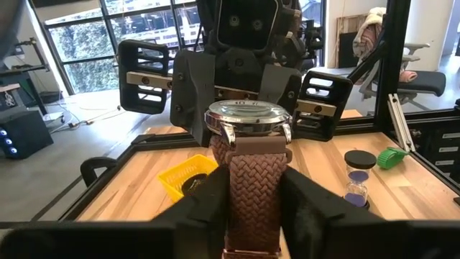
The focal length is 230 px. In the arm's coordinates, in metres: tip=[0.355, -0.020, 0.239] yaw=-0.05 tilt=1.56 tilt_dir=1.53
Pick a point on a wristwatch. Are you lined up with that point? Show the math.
Wristwatch: pixel (248, 123)
Spot straight below the gripper: (253, 172)
Gap right in the picture: about 0.000 m
Gap up in the picture: about -0.005 m, ignoring height (the point only appears above the landing spot because of the viewpoint)
Picture right, in the arm's axes = (cos(yaw), sin(yaw)) = (cos(-0.05), sin(-0.05)) = (0.999, -0.050)
Picture up, in the arm's axes = (-sin(yaw), cos(yaw)) = (0.050, 0.999)
Move = gap right * picture right + gap up * picture up = 0.000 * (0.999, -0.050) + (-0.005) * (0.050, 0.999) = (0.000, -0.005) m
Goal = tip + move = (0.355, -0.020) + (0.000, -0.005) = (0.355, -0.025) m
Length of the move = sqrt(0.000^2 + (-0.005)^2) = 0.005 m
Lined up (within 0.02 m)? 0.005 < 0.02, so yes
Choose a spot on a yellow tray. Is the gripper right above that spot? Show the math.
Yellow tray: pixel (198, 165)
Spot straight below the gripper: (253, 172)
Gap right in the picture: about -0.113 m
Gap up in the picture: about 0.378 m
Picture right, in the arm's axes = (cos(yaw), sin(yaw)) = (cos(-0.05), sin(-0.05)) = (0.999, -0.050)
Picture up, in the arm's axes = (-sin(yaw), cos(yaw)) = (0.050, 0.999)
Move = gap right * picture right + gap up * picture up = -0.113 * (0.999, -0.050) + 0.378 * (0.050, 0.999) = (-0.094, 0.383) m
Goal = tip + move = (0.355, -0.020) + (-0.094, 0.383) = (0.261, 0.363) m
Length of the move = sqrt((-0.094)^2 + 0.383^2) = 0.394 m
Lined up (within 0.02 m)? 0.394 >= 0.02, so no
